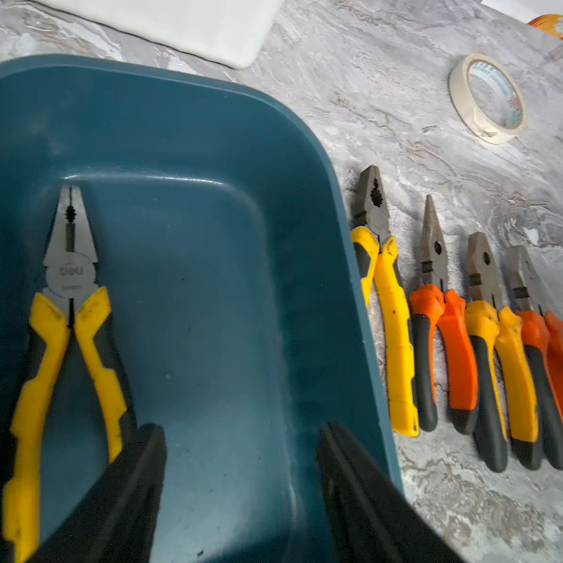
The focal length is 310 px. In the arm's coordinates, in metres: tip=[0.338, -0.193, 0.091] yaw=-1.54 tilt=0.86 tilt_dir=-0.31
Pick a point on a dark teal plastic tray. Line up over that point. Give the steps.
Dark teal plastic tray: pixel (200, 169)
Spot straight below the gripper: (192, 417)
Gap right in the picture: about -0.004 m
Gap up in the picture: about 0.131 m
Picture right, in the arm's axes = (cos(yaw), sin(yaw)) = (cos(-1.54), sin(-1.54)) = (0.031, -1.000)
Picture up, in the arm's axes = (-sin(yaw), cos(yaw)) = (1.000, 0.031)
Move = gap right * picture right + gap up * picture up = -0.004 * (0.031, -1.000) + 0.131 * (1.000, 0.031) = (0.131, 0.008) m
Target = tip + move = (0.338, -0.193) + (0.131, 0.008) = (0.469, -0.185) m
Length of the move = sqrt(0.131^2 + 0.008^2) = 0.131 m
Lined up already (within 0.02 m)? 0.131 >= 0.02, so no
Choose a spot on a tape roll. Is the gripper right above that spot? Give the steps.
Tape roll: pixel (478, 65)
Spot straight below the gripper: (192, 417)
Gap right in the picture: about 0.301 m
Gap up in the picture: about 0.323 m
Picture right, in the arm's axes = (cos(yaw), sin(yaw)) = (cos(-1.54), sin(-1.54)) = (0.031, -1.000)
Picture up, in the arm's axes = (-sin(yaw), cos(yaw)) = (1.000, 0.031)
Move = gap right * picture right + gap up * picture up = 0.301 * (0.031, -1.000) + 0.323 * (1.000, 0.031) = (0.332, -0.291) m
Target = tip + move = (0.338, -0.193) + (0.332, -0.291) = (0.670, -0.484) m
Length of the move = sqrt(0.332^2 + (-0.291)^2) = 0.441 m
Lined up (within 0.02 m)? 0.441 >= 0.02, so no
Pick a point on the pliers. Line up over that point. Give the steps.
Pliers: pixel (375, 243)
Spot straight below the gripper: (192, 417)
Gap right in the picture: about 0.120 m
Gap up in the picture: about 0.101 m
Picture right, in the arm's axes = (cos(yaw), sin(yaw)) = (cos(-1.54), sin(-1.54)) = (0.031, -1.000)
Picture up, in the arm's axes = (-sin(yaw), cos(yaw)) = (1.000, 0.031)
Move = gap right * picture right + gap up * picture up = 0.120 * (0.031, -1.000) + 0.101 * (1.000, 0.031) = (0.105, -0.117) m
Target = tip + move = (0.338, -0.193) + (0.105, -0.117) = (0.443, -0.310) m
Length of the move = sqrt(0.105^2 + (-0.117)^2) = 0.157 m
Lined up already (within 0.02 m)? 0.157 >= 0.02, so no
